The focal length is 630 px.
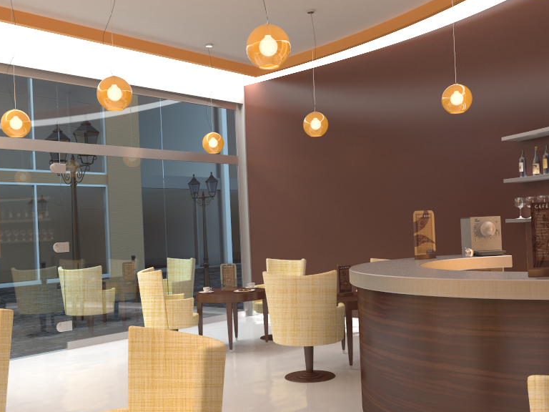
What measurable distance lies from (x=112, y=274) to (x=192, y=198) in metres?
1.80

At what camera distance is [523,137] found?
6.55 meters

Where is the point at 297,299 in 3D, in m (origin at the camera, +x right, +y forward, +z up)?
(0.20, 5.64, -0.83)

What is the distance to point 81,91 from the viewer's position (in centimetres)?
836

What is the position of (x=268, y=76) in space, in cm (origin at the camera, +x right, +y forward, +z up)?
(-10, 1027, 209)

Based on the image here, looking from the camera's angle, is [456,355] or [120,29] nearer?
[456,355]

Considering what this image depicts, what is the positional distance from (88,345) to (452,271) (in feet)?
18.8

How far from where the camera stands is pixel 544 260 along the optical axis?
3.31m

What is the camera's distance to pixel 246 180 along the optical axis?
34.3ft

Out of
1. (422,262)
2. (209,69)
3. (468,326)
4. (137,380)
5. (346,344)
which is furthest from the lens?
(209,69)

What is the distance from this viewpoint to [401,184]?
8376 mm

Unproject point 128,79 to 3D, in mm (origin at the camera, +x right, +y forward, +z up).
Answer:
(-2021, 8824, 1742)

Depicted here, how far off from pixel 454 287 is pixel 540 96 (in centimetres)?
394

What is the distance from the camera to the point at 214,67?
950cm

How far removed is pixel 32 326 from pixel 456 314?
5829mm

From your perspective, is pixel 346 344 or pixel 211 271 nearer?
pixel 346 344

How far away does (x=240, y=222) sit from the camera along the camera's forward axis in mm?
10411

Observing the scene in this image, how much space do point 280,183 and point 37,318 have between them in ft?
13.6

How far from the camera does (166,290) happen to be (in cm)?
920

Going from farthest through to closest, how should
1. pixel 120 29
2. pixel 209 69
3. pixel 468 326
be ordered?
1. pixel 209 69
2. pixel 120 29
3. pixel 468 326

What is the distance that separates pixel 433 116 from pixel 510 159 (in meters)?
1.31

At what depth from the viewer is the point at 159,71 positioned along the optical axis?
30.3 feet

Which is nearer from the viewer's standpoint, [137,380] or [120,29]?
[137,380]
